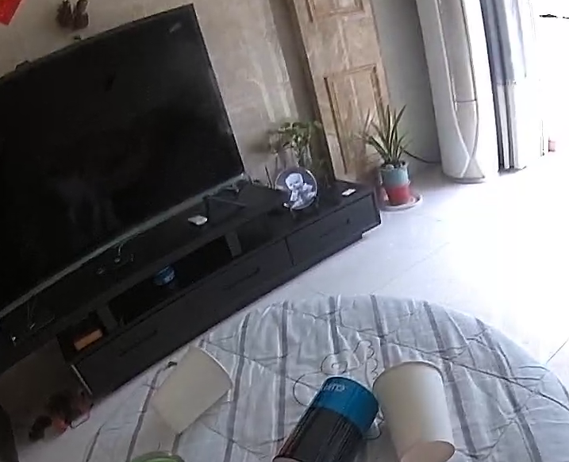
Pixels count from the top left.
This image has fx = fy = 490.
So how far away from us is the spot at <321, 38> in this picture?
2.39 m
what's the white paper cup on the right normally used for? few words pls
holding drinks
Could you estimate how far the spot at <351, 139> is from the camera?
2.66 m
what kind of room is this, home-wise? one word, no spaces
lounge
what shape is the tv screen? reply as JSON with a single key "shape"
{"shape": "rectangle"}
Depth reading at the dark blue can at <325, 437>?
0.41 m
Can you tell if the spot at <474, 27> is more than 1 m away from the camera? Reply YES or NO.
YES
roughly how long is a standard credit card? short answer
about 8.5 cm
